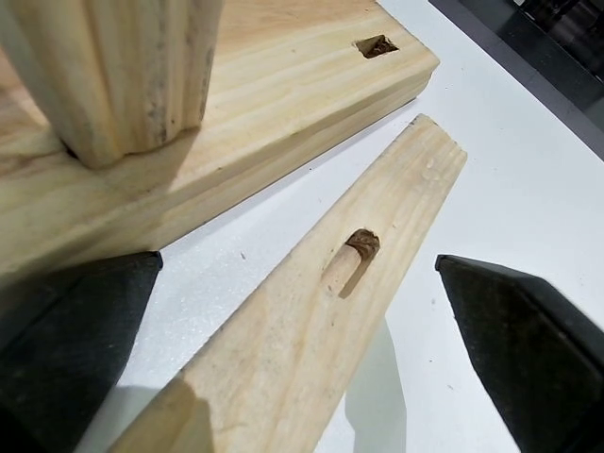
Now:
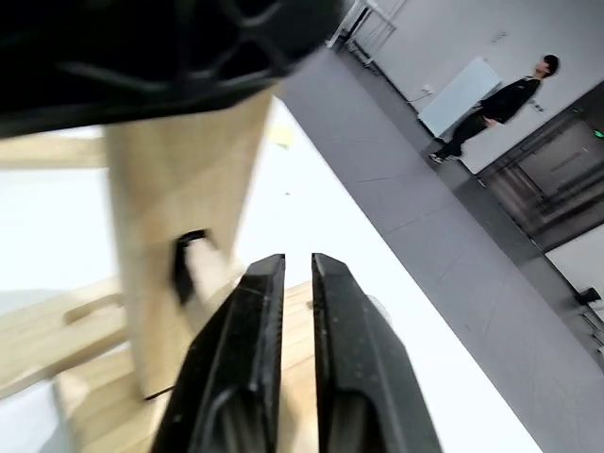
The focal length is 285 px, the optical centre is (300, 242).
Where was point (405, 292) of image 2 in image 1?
[428, 21]
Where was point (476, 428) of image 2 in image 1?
[540, 154]
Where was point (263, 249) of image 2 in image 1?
out of view
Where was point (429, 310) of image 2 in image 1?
[466, 45]
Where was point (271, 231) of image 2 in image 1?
out of view
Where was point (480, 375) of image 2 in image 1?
[542, 113]
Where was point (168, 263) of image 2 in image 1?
moved
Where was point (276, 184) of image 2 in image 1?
out of view
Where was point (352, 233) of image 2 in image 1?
out of view
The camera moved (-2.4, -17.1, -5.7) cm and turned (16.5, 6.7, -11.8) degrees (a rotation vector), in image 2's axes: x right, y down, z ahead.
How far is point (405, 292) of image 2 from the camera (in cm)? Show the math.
Match in image 1: (428, 21)
Lens distortion: small
With the camera's turn undone = (428, 21) rotated by (-16.5, -6.7, 11.8) degrees = (402, 158)
Shift in y = 158 - 292 = -134 px
Pixels from centre = 158 - 242 = -84 px
Depth = (focal length × move down - pixels from centre × move ahead) / shift = (285 × (-17.1) - (-84) × (-5.7)) / (-134) = (-4873.5 - 478.8) / (-134) = -5352.3 / (-134) = 39.9 cm
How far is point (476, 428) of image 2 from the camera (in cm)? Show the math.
Match in image 1: (540, 154)
Lens distortion: small
With the camera's turn undone = (540, 154) rotated by (-16.5, -6.7, 11.8) degrees = (487, 284)
Shift in y = 284 - 428 = -144 px
Pixels from centre = 284 - 242 = 42 px
Depth = (focal length × move down - pixels from centre × move ahead) / shift = (285 × (-17.1) - 42 × (-5.7)) / (-144) = (-4873.5 - (-239.4)) / (-144) = -4634.1 / (-144) = 32.2 cm
